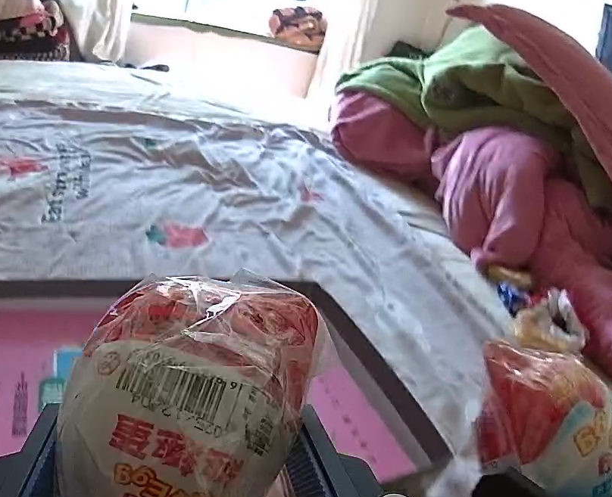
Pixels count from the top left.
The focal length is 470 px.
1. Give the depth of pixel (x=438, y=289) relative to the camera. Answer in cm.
58.0 cm or so.
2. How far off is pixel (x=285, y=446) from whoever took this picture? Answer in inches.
That's 3.6 in.
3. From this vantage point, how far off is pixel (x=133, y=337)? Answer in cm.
8.7 cm, roughly.
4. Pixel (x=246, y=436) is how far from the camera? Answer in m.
0.082 m.
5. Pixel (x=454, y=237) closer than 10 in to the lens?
no
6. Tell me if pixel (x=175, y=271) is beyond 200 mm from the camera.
yes
